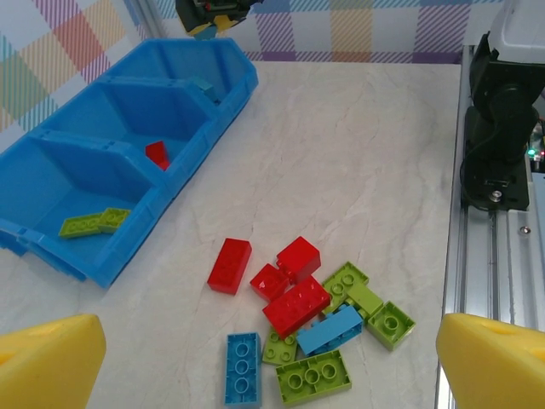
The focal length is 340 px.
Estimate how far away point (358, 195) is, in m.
0.455
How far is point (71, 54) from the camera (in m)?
0.699
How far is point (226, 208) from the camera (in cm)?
48.3
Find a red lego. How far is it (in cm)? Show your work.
Location: (226, 276)
Opposite edges: (220, 291), (239, 240)
Apparent size = √((239 − 220)² + (291 − 240)²) = 54 px
Real size ≈ 6.6 cm
Distance = focal length × real size / apparent size = 340 × 6.6 / 54 = 41.6 cm
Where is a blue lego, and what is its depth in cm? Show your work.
Location: (341, 325)
Opposite edges: (301, 349), (358, 315)
Apparent size = √((358 − 301)² + (349 − 315)²) = 66 px
Real size ≈ 6.3 cm
Distance = focal length × real size / apparent size = 340 × 6.3 / 66 = 32.5 cm
